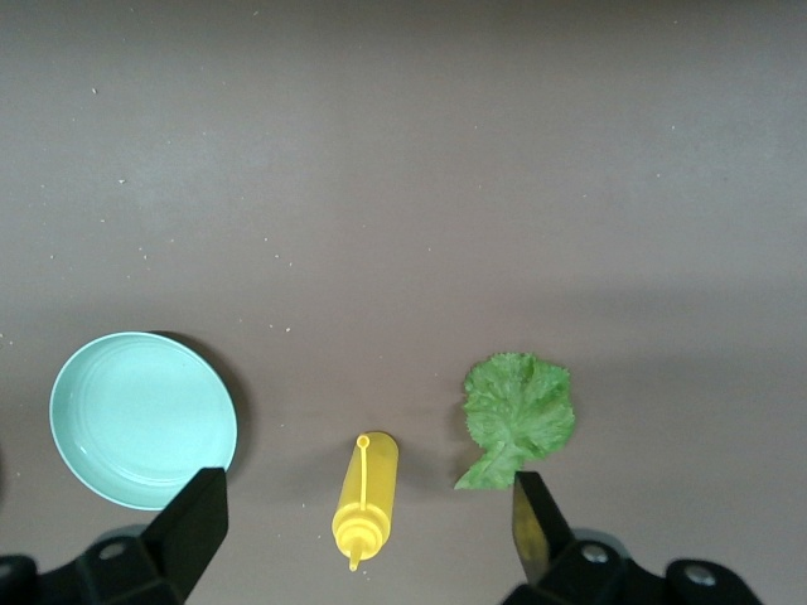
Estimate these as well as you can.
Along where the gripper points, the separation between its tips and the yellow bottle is 0.205 m.
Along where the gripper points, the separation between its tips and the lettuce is 0.331 m.
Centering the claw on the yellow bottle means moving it 0.022 m to the left and 0.134 m down.
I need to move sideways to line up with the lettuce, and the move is 0.131 m to the right.
